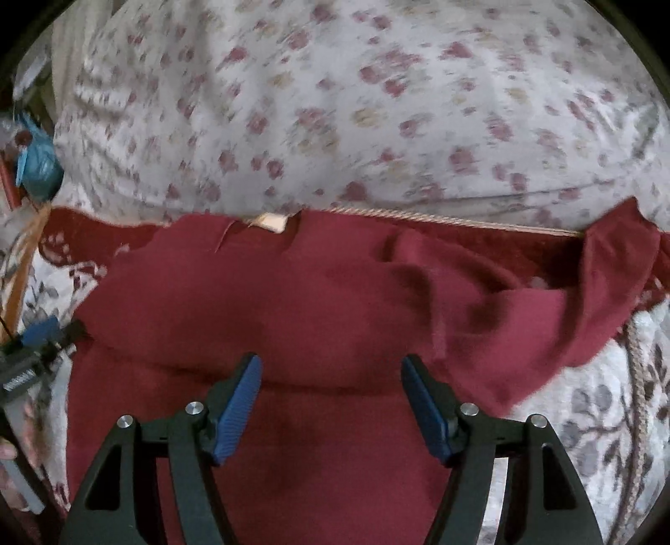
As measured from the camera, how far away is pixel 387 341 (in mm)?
154

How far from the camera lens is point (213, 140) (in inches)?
9.97

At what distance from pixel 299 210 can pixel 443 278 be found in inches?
6.92

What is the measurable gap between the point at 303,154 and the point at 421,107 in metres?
0.132

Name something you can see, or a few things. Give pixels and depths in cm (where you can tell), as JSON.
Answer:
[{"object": "flowered pillow", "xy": [376, 105], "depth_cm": 20.4}, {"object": "sleeve", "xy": [611, 260]}, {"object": "maroon garment", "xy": [293, 302], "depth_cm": 19.1}, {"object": "pale neck label", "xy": [272, 221], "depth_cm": 26.5}]

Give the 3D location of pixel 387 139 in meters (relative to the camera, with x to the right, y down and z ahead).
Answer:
(0.056, -0.145, 0.217)

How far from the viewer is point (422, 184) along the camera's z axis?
0.757 feet

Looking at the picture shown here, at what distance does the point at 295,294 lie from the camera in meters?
0.196

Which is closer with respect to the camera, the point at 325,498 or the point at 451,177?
the point at 325,498

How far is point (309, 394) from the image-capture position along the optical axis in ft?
0.465

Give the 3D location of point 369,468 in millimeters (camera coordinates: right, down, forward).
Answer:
(20, 92, 107)

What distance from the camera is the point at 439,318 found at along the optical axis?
0.508ft

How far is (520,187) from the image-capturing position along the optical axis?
19.9cm

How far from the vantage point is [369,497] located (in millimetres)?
96

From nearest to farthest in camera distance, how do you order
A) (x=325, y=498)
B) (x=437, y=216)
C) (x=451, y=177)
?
(x=325, y=498)
(x=451, y=177)
(x=437, y=216)

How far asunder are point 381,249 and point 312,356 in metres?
0.115

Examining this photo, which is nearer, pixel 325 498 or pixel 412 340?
pixel 325 498

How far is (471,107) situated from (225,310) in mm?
301
